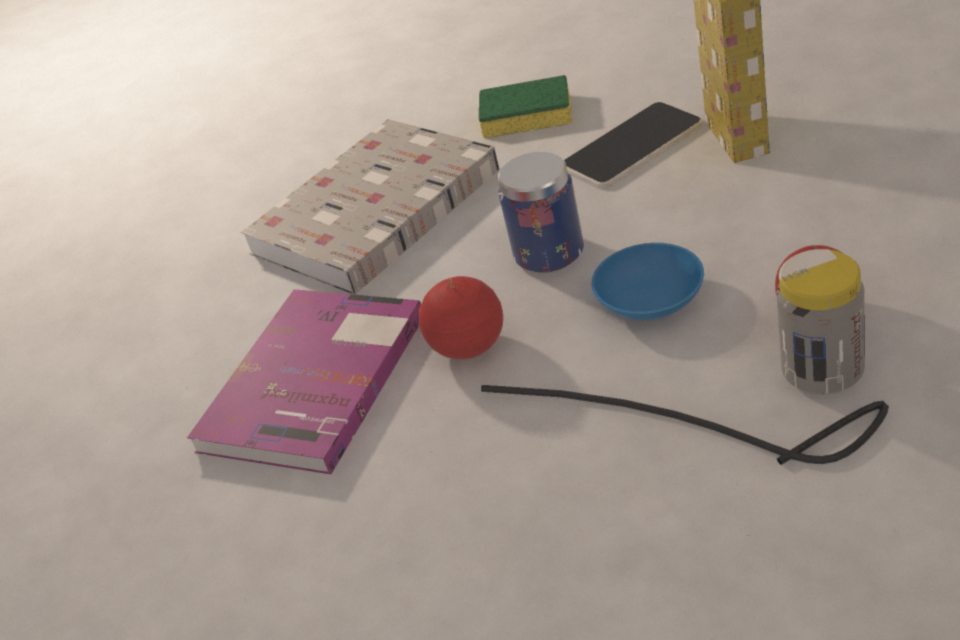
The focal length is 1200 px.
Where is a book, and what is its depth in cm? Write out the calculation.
Pixel: (371, 204)
Edge pixels: (289, 269), (460, 138)
Apparent span = sqrt((460 - 289)^2 + (269 - 138)^2) = 215 px
Actual span ≈ 25.3 cm
Depth = focal length * actual span / apparent span = 1200 * 25.3 / 215 = 141.2 cm
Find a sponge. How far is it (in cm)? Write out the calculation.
Pixel: (524, 106)
Edge pixels: (479, 114), (569, 99)
Apparent span = sqrt((569 - 479)^2 + (114 - 99)^2) = 91 px
Actual span ≈ 10.7 cm
Depth = focal length * actual span / apparent span = 1200 * 10.7 / 91 = 141.1 cm
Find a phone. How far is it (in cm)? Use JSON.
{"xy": [631, 144], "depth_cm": 133.7}
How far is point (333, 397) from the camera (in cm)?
109.5
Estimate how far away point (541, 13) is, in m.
1.65
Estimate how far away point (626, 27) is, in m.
1.57
